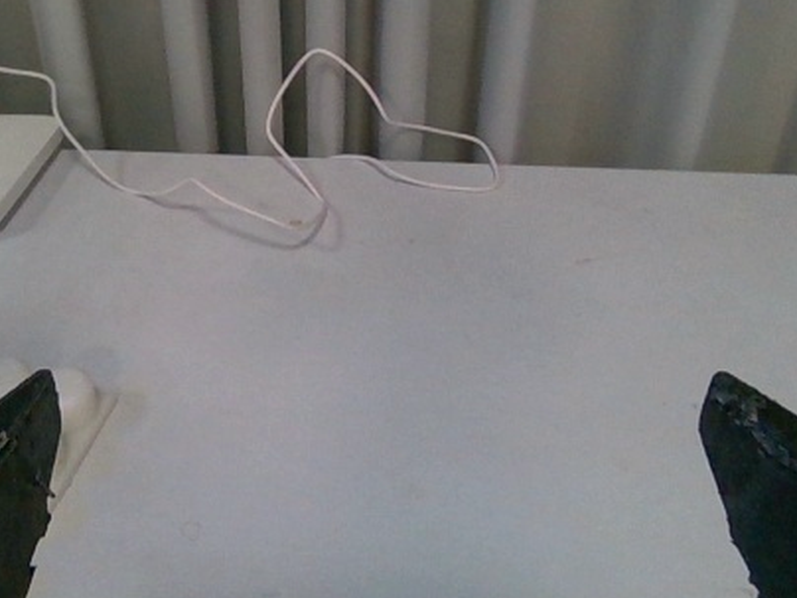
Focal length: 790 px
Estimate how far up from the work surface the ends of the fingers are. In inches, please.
7.8 inches.

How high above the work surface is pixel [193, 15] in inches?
3.7 inches.

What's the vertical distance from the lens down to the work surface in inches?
10.6 inches.

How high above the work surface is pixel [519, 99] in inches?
1.6 inches.

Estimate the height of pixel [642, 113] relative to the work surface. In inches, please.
0.7 inches.

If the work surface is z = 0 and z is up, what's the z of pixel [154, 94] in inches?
0.9 inches.

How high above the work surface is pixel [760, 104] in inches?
1.1 inches.

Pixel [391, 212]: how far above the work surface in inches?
0.0 inches.

